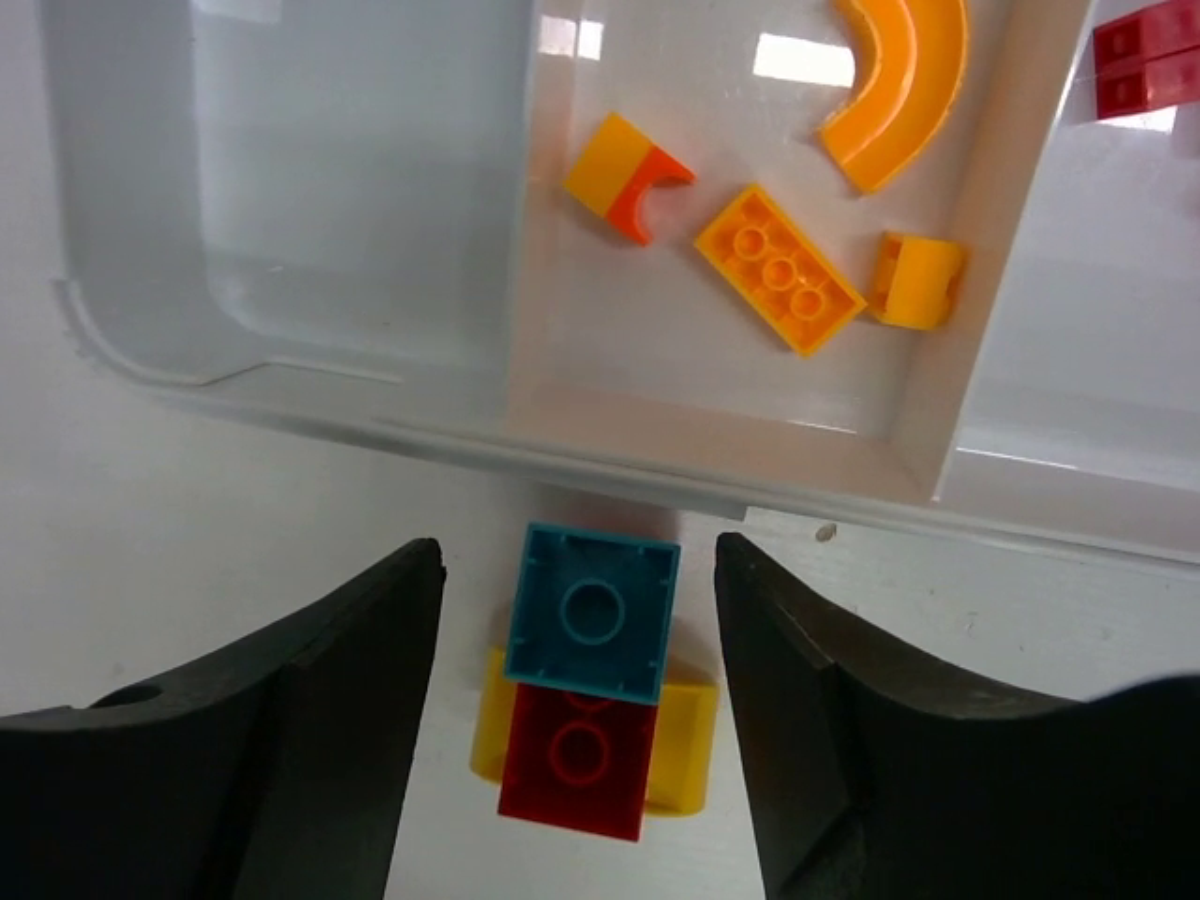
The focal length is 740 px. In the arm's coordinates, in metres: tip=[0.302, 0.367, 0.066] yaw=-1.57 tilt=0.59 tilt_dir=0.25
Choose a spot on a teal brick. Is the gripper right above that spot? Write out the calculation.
Teal brick: pixel (595, 614)
Where the gripper would land: (578, 549)
Gap right in the image: about 0.003 m
Gap up in the image: about -0.013 m
Image right, in the arm's axes = (cos(yaw), sin(yaw)) = (cos(-1.57), sin(-1.57)) = (0.001, -1.000)
Image up, in the arm's axes = (-sin(yaw), cos(yaw)) = (1.000, 0.001)
Move = gap right * image right + gap up * image up = 0.003 * (0.001, -1.000) + (-0.013) * (1.000, 0.001) = (-0.013, -0.003) m
Goal = tip + move = (0.302, 0.367) + (-0.013, -0.003) = (0.289, 0.364) m
Distance to move = sqrt((-0.013)^2 + (-0.003)^2) = 0.013 m
Lined up (within 0.02 m)? 0.013 < 0.02, so yes
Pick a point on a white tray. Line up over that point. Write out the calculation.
White tray: pixel (563, 450)
Where the gripper would land: (578, 549)
Gap right in the image: about 0.000 m
Gap up in the image: about 0.024 m
Image right, in the arm's axes = (cos(yaw), sin(yaw)) = (cos(-1.57), sin(-1.57)) = (0.001, -1.000)
Image up, in the arm's axes = (-sin(yaw), cos(yaw)) = (1.000, 0.001)
Move = gap right * image right + gap up * image up = 0.000 * (0.001, -1.000) + 0.024 * (1.000, 0.001) = (0.024, 0.000) m
Goal = tip + move = (0.302, 0.367) + (0.024, 0.000) = (0.326, 0.367) m
Distance to move = sqrt(0.024^2 + 0.000^2) = 0.024 m
Lined up before moving (within 0.02 m)? 0.024 >= 0.02, so no
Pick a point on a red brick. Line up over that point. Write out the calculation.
Red brick: pixel (580, 750)
Where the gripper would land: (578, 549)
Gap right in the image: about -0.001 m
Gap up in the image: about -0.048 m
Image right, in the arm's axes = (cos(yaw), sin(yaw)) = (cos(-1.57), sin(-1.57)) = (0.001, -1.000)
Image up, in the arm's axes = (-sin(yaw), cos(yaw)) = (1.000, 0.001)
Move = gap right * image right + gap up * image up = -0.001 * (0.001, -1.000) + (-0.048) * (1.000, 0.001) = (-0.048, 0.001) m
Goal = tip + move = (0.302, 0.367) + (-0.048, 0.001) = (0.254, 0.368) m
Distance to move = sqrt((-0.048)^2 + 0.001^2) = 0.048 m
Lined up before moving (within 0.02 m)? 0.048 >= 0.02, so no
